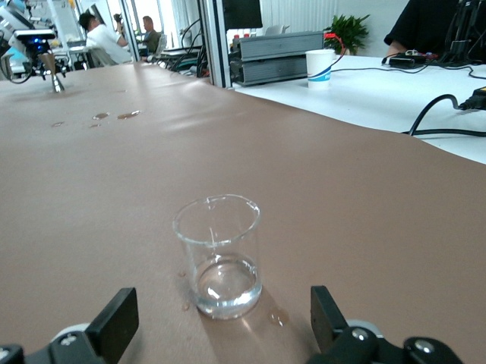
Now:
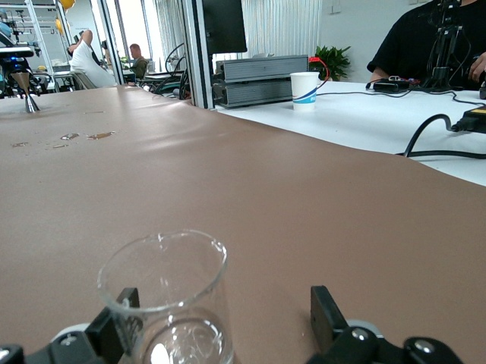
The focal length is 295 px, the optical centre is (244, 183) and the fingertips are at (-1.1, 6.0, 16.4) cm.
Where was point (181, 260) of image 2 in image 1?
[223, 216]
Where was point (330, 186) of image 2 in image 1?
[339, 163]
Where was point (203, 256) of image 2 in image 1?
[240, 213]
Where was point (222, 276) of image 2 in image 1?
[256, 226]
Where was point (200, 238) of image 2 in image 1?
[238, 200]
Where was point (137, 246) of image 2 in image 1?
[192, 206]
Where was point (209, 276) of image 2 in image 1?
[246, 227]
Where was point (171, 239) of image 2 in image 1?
[216, 201]
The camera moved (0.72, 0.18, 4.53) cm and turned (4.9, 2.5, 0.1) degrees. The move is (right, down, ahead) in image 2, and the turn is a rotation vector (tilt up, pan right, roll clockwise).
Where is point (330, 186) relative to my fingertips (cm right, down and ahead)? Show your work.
Match in image 1: (339, 163)
Lens distortion: small
With the camera's turn undone = (339, 163) rotated by (-4.9, -2.5, -0.1) degrees = (325, 188)
Parallax in x = 325 - 330 = -5 px, too small to triangulate
Estimated depth ~ 29.6 cm
Right of the camera = (x - centre x) * depth / focal length = (330 - 244) * 29.6 / 295 = 8.6 cm
Down from the camera = (y - centre y) * depth / focal length = (186 - 183) * 29.6 / 295 = 0.3 cm
From the fingertips = (right, down, depth) - fingertips = (8.6, 0.3, 29.6) - (-1.1, 6.0, 16.4) = (9.7, -5.7, 13.2) cm
Would the fingertips close on that exact spot? no
